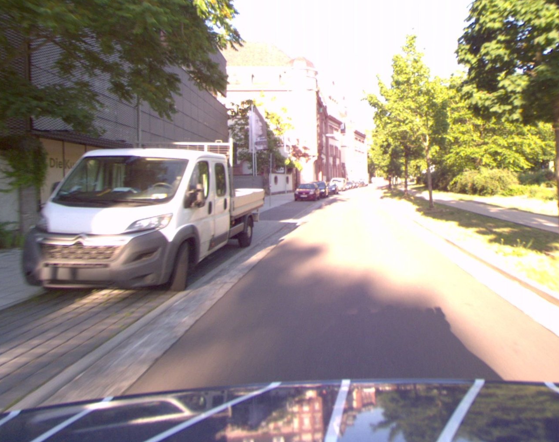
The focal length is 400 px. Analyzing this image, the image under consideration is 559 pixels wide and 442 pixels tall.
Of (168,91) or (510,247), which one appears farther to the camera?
(168,91)

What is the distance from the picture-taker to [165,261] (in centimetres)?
568

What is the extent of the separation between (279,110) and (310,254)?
2022 inches

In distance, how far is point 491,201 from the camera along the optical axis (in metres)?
22.7

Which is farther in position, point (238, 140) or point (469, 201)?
point (238, 140)

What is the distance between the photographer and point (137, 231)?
5.57 m

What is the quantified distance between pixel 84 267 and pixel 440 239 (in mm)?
8331

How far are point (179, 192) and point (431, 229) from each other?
914 cm

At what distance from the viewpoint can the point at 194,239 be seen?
21.5 ft

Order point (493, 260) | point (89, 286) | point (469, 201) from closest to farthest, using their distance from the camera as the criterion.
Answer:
1. point (89, 286)
2. point (493, 260)
3. point (469, 201)

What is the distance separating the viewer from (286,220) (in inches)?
691

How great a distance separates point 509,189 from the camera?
2313 cm

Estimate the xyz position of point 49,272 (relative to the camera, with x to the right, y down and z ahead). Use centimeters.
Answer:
(-271, 59, 545)

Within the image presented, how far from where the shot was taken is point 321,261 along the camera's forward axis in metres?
8.37

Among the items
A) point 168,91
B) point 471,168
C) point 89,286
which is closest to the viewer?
point 89,286

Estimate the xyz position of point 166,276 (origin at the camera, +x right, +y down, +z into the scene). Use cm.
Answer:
(-142, 70, 566)

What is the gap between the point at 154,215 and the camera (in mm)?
5902

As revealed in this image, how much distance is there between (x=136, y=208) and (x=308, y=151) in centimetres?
5262

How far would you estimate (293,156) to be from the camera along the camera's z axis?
171 ft

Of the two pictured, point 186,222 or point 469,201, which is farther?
point 469,201

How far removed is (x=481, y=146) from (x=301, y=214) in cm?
1940

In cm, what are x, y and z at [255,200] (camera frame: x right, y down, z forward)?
(-52, -55, 1031)

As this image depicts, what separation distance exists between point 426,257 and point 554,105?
4171mm
